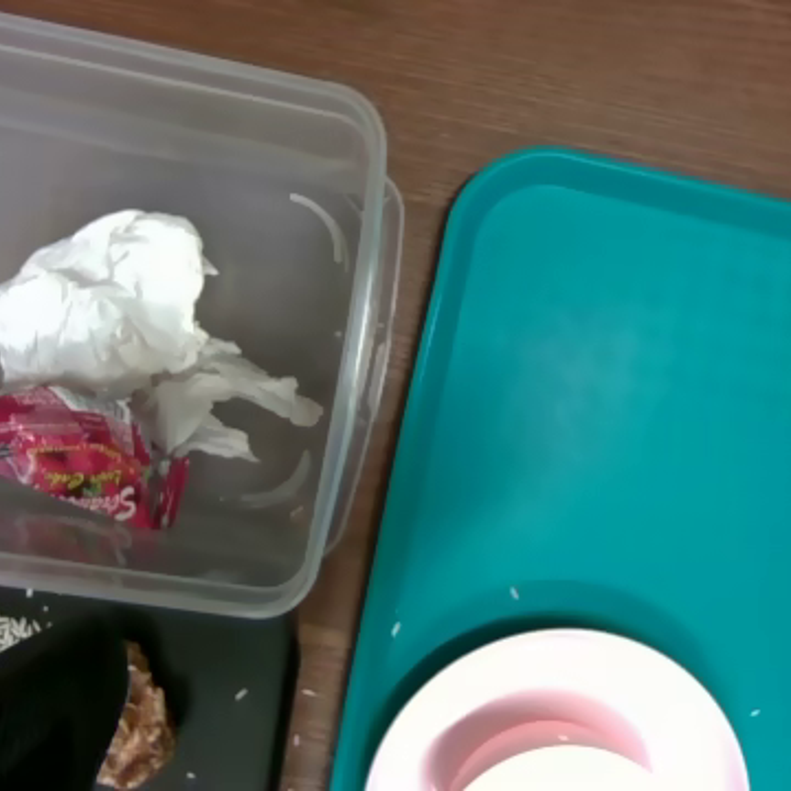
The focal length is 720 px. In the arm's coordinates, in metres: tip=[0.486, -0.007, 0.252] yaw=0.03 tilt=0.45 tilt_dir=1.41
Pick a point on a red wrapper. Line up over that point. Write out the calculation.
Red wrapper: pixel (58, 440)
Where the gripper would land: (416, 460)
Offset right in the picture ≈ -0.146 m
Offset up in the picture ≈ 0.012 m
Picture right, in the arm's axes = (cos(yaw), sin(yaw)) = (cos(0.03), sin(0.03)) = (1.000, 0.030)
Picture up, in the arm's axes = (-sin(yaw), cos(yaw)) = (-0.030, 1.000)
Move = offset right * picture right + offset up * picture up = -0.146 * (1.000, 0.030) + 0.012 * (-0.030, 1.000) = (-0.146, 0.008) m
Goal = tip + move = (0.486, -0.007) + (-0.146, 0.008) = (0.340, 0.001) m
Length of the move = sqrt((-0.146)^2 + 0.008^2) = 0.146 m
Lined up before the move (within 0.02 m)? 0.146 >= 0.02, so no
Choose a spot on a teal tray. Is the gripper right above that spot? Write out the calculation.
Teal tray: pixel (726, 374)
Where the gripper would land: (416, 460)
Offset right in the picture ≈ 0.154 m
Offset up in the picture ≈ 0.043 m
Picture right, in the arm's axes = (cos(yaw), sin(yaw)) = (cos(0.03), sin(0.03)) = (1.000, 0.030)
Picture up, in the arm's axes = (-sin(yaw), cos(yaw)) = (-0.030, 1.000)
Move = offset right * picture right + offset up * picture up = 0.154 * (1.000, 0.030) + 0.043 * (-0.030, 1.000) = (0.153, 0.048) m
Goal = tip + move = (0.486, -0.007) + (0.153, 0.048) = (0.639, 0.041) m
Length of the move = sqrt(0.153^2 + 0.048^2) = 0.160 m
Lined up (within 0.02 m)? 0.160 >= 0.02, so no
